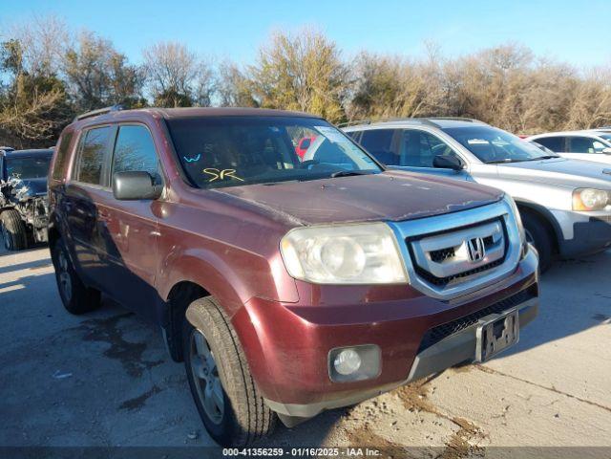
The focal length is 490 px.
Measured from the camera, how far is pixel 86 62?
1225 inches

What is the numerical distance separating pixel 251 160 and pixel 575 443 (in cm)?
251

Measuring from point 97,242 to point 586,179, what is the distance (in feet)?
15.6

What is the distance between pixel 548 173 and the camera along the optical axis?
525cm

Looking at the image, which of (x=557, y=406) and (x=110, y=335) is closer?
(x=557, y=406)

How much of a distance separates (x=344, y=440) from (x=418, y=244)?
3.98 ft

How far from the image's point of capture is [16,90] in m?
25.8

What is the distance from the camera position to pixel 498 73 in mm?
35562

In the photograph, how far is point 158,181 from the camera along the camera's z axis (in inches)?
120

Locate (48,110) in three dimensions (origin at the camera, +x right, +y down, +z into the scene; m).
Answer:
(-13.84, -6.40, 26.23)

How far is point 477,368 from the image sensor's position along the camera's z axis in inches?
134

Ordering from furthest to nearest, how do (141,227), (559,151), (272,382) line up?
(559,151)
(141,227)
(272,382)

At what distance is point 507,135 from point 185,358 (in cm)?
542

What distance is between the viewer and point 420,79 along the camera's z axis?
3378 centimetres

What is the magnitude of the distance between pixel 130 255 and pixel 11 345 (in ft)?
5.97

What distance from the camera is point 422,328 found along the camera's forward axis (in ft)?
7.12

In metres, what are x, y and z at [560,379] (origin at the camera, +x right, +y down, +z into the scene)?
(1.68, 0.98, 3.21)

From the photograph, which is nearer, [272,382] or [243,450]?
[272,382]

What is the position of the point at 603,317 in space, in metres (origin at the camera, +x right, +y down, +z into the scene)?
(2.55, 0.76, 4.17)

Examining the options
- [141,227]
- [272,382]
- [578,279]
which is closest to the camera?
[272,382]

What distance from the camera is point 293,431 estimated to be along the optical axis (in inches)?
110

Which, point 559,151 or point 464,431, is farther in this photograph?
point 559,151

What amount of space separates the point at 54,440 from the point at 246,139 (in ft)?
7.35
